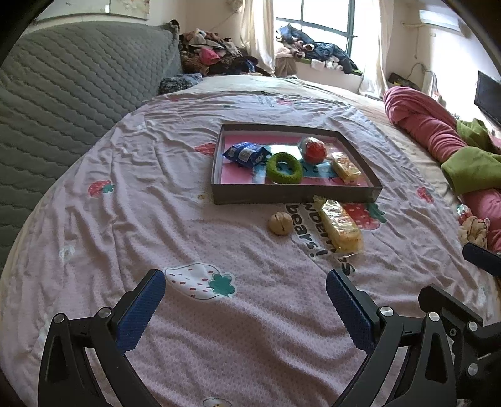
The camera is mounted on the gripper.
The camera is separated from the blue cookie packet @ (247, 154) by 340 mm.
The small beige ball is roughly 34 mm across.
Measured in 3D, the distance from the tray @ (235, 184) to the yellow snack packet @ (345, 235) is 165 mm.
